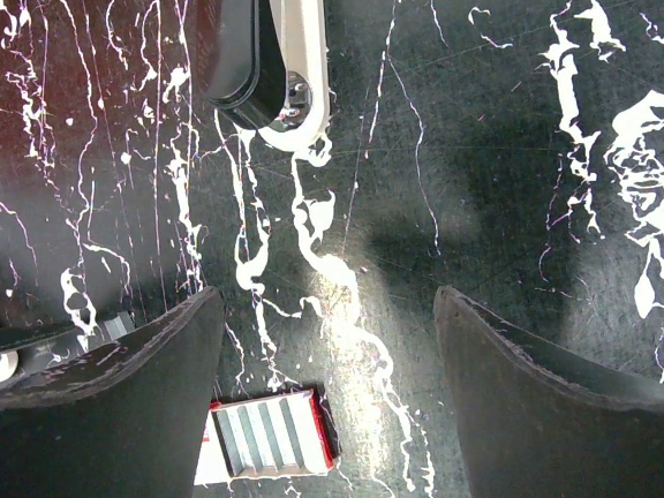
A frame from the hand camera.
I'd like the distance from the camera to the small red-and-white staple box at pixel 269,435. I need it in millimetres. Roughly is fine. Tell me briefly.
235 mm or so.
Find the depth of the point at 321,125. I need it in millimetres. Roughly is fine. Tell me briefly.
Roughly 210 mm from the viewpoint.
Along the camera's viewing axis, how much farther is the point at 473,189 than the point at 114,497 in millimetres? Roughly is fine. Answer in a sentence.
It's 113 mm farther away.
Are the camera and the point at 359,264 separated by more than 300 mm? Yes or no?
no
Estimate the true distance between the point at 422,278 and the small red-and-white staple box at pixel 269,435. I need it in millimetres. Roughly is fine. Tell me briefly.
Best guess: 116 mm.
